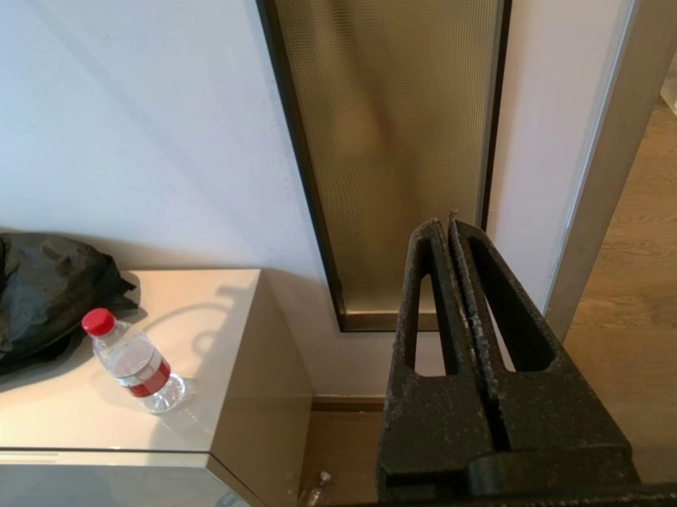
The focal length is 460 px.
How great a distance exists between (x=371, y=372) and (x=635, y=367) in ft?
2.527

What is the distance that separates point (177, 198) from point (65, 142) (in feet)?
0.550

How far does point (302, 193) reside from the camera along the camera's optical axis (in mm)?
718

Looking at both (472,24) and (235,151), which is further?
(235,151)

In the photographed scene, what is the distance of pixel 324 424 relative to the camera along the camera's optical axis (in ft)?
4.137

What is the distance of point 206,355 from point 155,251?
9.39 inches

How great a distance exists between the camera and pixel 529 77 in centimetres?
52.6

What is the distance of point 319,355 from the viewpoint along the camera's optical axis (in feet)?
3.589

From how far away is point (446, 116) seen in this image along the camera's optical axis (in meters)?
0.595

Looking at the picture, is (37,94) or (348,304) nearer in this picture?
(37,94)

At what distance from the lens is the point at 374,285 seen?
0.902 m

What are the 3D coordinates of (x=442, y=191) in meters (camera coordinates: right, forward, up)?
(0.163, 0.697, 0.096)

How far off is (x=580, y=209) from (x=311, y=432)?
93.1cm

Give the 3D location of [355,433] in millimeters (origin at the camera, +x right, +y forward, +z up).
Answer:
(49, 1231, -490)

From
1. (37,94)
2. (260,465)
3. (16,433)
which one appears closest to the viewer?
(37,94)

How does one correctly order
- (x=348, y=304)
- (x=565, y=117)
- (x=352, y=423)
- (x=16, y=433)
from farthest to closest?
(x=352, y=423) → (x=348, y=304) → (x=16, y=433) → (x=565, y=117)

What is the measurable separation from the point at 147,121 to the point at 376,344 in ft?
2.116

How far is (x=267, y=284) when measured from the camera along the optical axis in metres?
0.886

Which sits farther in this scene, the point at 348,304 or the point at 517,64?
the point at 348,304

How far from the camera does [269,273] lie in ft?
2.874

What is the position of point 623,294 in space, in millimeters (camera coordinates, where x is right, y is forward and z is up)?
(925, 1379, -134)

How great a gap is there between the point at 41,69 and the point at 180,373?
0.457 metres

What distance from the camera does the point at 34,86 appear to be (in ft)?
2.093
